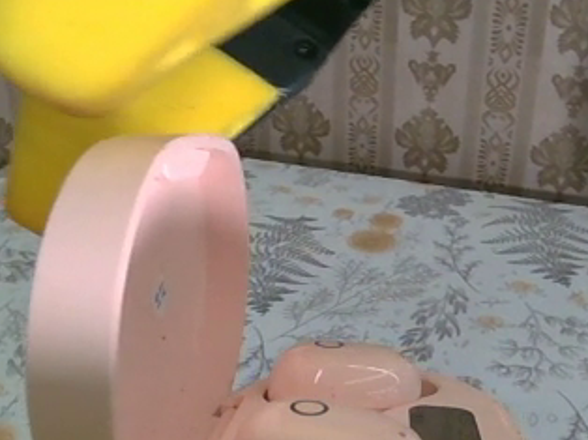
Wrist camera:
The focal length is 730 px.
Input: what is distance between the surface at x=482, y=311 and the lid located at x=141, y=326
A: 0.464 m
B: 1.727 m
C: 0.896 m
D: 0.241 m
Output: A
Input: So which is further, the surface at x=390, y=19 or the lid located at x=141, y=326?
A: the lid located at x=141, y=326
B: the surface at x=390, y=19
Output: B
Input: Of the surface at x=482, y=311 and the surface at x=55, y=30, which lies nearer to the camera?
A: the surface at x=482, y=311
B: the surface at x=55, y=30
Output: B
